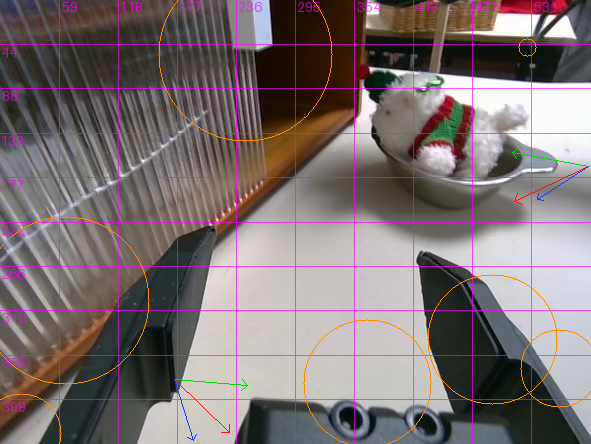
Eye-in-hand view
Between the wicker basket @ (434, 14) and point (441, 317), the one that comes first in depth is point (441, 317).
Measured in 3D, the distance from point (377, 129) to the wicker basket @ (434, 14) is 696 mm.
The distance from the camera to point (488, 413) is 76 mm.
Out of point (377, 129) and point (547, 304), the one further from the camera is point (377, 129).
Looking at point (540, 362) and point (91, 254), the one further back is point (91, 254).
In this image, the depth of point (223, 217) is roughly 275 mm.
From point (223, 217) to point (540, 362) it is 231 mm.
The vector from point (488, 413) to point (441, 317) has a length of 25 mm.
